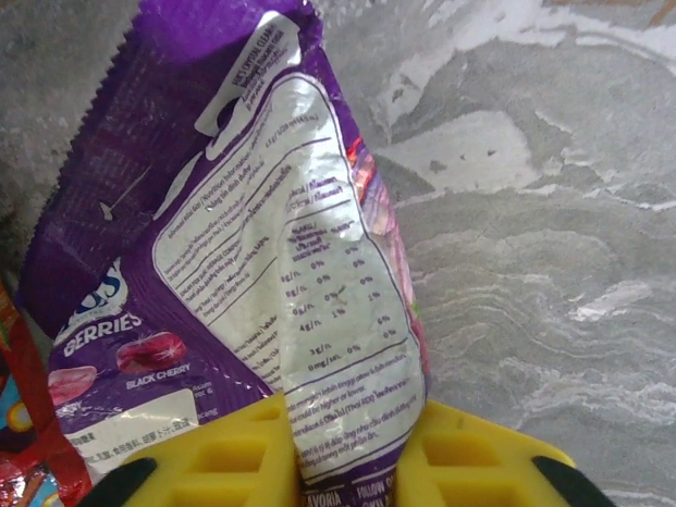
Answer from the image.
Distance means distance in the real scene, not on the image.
Pixel (462, 64) and pixel (577, 23) are 1.0 inches apart.
Pixel (435, 121) appears at a camera distance of 4.1 inches.
The Euclidean distance from pixel (671, 230) to pixel (453, 114) measures 2.2 inches.
The Euclidean distance from pixel (435, 121) to pixel (634, 133) measures 1.7 inches.
The camera sees pixel (577, 23) at a depth of 3.6 inches.
The camera sees pixel (671, 230) at a depth of 3.8 inches.
From the lens, pixel (634, 133) is about 3.7 inches away.
